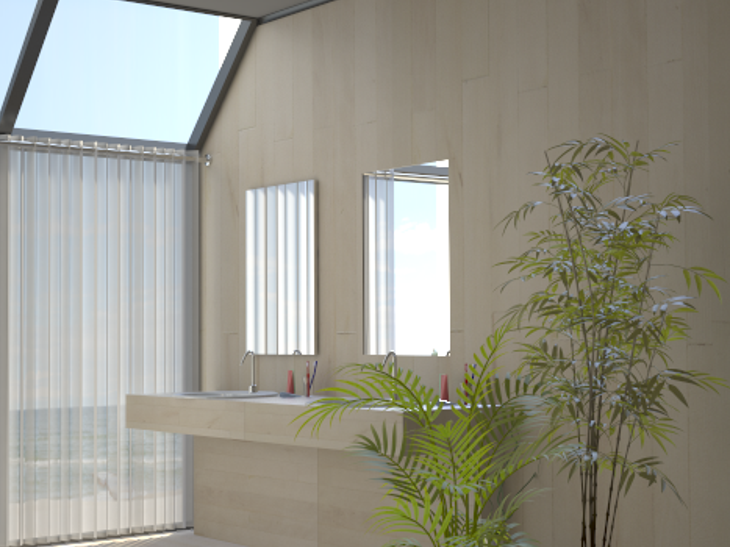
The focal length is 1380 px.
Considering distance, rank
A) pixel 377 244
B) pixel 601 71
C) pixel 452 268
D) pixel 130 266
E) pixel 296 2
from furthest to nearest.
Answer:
pixel 130 266 > pixel 296 2 > pixel 377 244 > pixel 452 268 > pixel 601 71

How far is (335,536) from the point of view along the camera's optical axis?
6.52 meters

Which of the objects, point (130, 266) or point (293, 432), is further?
point (130, 266)

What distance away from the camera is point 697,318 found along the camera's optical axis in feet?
16.1

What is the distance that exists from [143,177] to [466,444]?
13.1 ft

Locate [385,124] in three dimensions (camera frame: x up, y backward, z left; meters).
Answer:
(0.70, -6.49, -0.10)

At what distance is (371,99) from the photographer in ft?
21.6

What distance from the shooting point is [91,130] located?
17.6 meters

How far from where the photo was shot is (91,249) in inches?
292

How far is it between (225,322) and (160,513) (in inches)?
42.7

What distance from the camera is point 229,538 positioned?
7.31m

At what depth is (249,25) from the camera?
742 cm

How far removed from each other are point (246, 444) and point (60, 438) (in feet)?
3.12

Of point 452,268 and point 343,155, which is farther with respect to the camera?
point 343,155

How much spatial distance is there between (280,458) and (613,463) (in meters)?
2.67

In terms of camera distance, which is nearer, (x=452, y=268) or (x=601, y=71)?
(x=601, y=71)

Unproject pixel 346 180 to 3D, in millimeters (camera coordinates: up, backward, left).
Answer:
(450, -6742, 87)

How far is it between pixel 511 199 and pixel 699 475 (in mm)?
1474

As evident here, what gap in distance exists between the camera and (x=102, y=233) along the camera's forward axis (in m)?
7.46

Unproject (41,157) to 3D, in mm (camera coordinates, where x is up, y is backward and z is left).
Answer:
(597, -7304, 1649)

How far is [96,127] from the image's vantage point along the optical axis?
17630mm

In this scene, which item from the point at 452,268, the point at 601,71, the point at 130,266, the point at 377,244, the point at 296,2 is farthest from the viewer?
the point at 130,266

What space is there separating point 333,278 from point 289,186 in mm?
598
